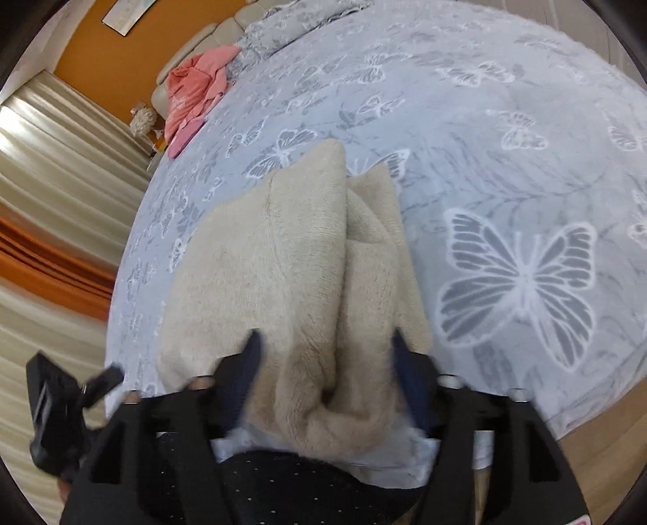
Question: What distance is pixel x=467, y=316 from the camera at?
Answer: The range from the camera to pixel x=467, y=316 is 0.154m.

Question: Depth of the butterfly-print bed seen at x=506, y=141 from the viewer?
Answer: By my estimate, the butterfly-print bed seen at x=506, y=141 is 0.177m from the camera.

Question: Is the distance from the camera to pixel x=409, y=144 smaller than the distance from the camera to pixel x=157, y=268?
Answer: Yes.

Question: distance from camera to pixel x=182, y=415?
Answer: The depth of pixel x=182, y=415 is 0.058m.

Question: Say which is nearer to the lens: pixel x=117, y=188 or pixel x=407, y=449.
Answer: In this photo, of pixel x=117, y=188 and pixel x=407, y=449, the one closer to the camera is pixel x=407, y=449.

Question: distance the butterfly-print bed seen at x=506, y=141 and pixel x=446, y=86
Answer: The 3D distance between the butterfly-print bed seen at x=506, y=141 and pixel x=446, y=86 comes to 0.145m.

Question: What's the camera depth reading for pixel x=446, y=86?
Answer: The distance between the lens and pixel x=446, y=86 is 0.245m.

